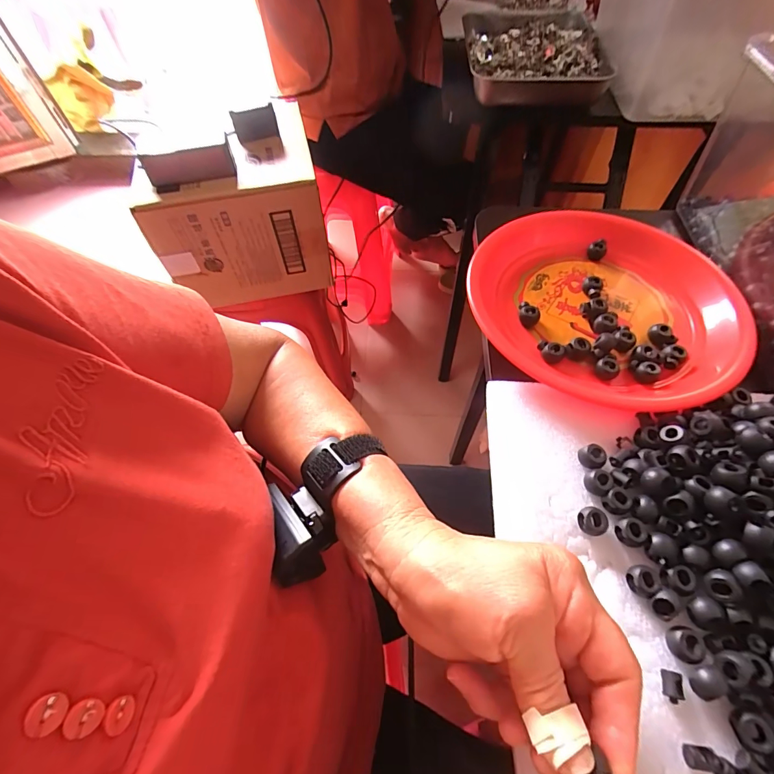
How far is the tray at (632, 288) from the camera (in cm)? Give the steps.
Opposite edges: (470, 263), (754, 359)
Physical span ≈ 27.0 cm
Apparent span = √((754 - 470)² + (359 - 263)²) = 300 px
Focal length ≈ 390 px
Distance from the camera = focal length × physical span / apparent span = 390 × 27.0 / 300 = 35.1 cm
